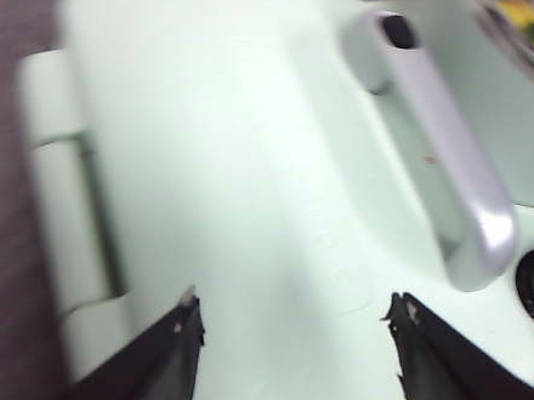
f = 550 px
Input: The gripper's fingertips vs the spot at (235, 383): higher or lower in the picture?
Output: higher
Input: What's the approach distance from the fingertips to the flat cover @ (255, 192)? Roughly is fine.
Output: around 12 centimeters
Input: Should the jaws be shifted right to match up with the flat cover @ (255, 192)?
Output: no
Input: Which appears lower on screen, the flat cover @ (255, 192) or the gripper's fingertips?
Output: the gripper's fingertips
